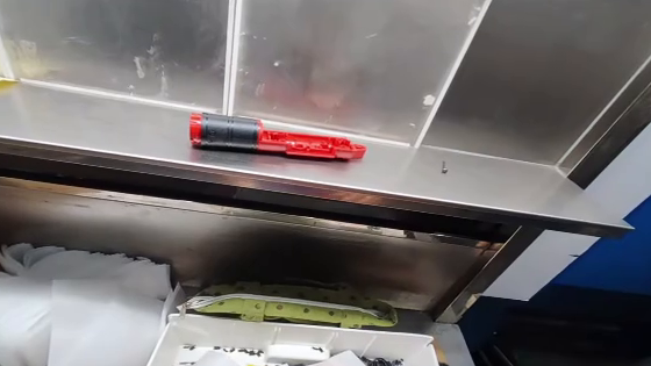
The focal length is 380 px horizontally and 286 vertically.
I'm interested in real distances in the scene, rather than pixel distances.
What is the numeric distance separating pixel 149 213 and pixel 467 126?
0.45 m

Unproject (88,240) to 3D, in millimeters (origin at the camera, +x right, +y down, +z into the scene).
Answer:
(-366, 119, 583)

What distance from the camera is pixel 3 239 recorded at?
585mm

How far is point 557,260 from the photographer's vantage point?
1.967 ft

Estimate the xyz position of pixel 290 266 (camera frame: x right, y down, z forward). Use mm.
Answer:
(-64, 205, 676)

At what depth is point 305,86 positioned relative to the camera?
41.6cm

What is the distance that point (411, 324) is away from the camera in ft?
2.21

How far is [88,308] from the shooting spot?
1.559ft

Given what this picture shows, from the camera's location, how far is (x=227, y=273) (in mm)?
672

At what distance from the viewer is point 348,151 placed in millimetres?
363

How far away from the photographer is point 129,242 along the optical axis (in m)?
0.58

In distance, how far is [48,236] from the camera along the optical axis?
0.58 meters

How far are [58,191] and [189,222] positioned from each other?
177mm

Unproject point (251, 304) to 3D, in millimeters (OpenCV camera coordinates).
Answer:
(-98, 212, 477)

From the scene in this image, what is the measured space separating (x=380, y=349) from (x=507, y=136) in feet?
1.51
